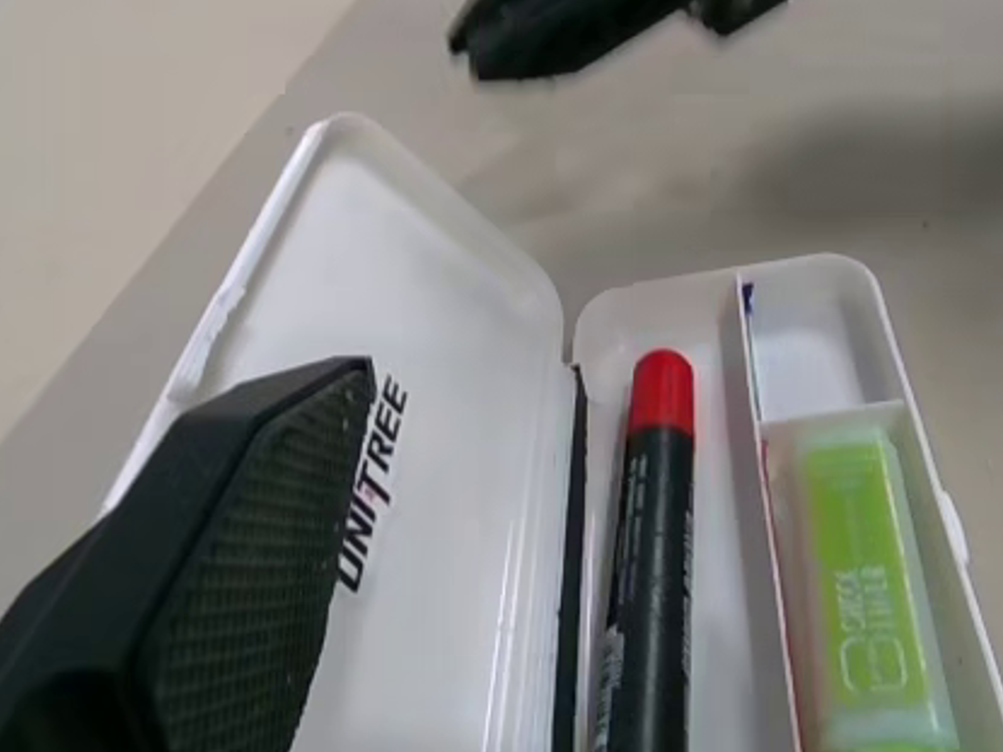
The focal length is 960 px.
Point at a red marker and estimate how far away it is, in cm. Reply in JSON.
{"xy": [646, 646], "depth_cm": 19.6}
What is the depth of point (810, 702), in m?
0.194
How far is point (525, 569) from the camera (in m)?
0.231
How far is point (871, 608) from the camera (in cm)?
20.2
